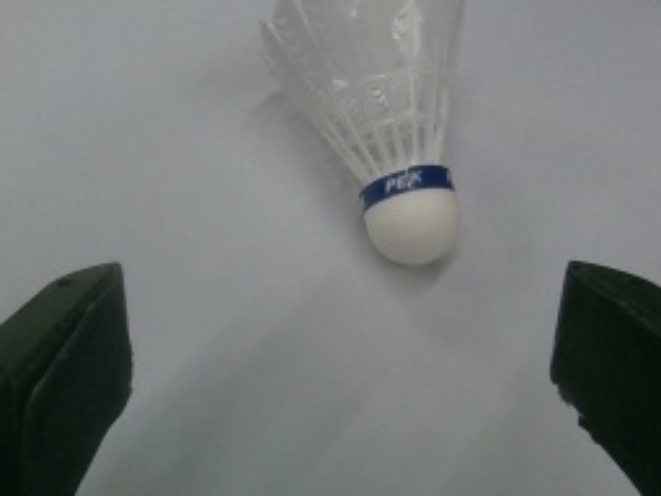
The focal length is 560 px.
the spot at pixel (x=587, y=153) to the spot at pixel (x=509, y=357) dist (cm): 9.6
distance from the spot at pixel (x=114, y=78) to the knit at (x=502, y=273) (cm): No knit in this image
